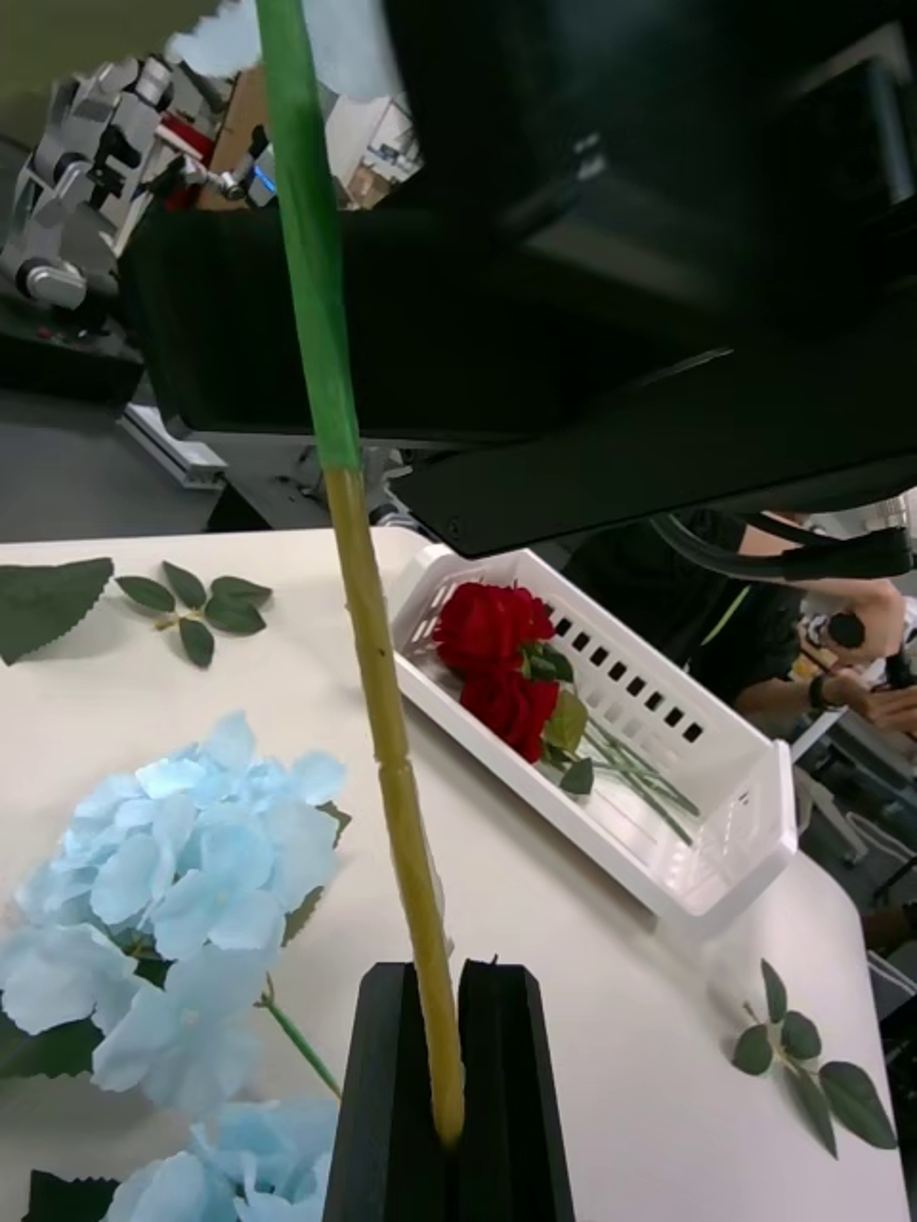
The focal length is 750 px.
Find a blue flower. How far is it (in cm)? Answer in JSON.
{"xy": [195, 1041], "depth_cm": 25.9}
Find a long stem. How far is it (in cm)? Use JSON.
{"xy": [291, 1033], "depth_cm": 33.7}
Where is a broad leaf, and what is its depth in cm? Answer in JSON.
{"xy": [849, 1093], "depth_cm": 52.8}
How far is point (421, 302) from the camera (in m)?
0.092
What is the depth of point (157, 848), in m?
0.275
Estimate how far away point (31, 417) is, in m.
2.335
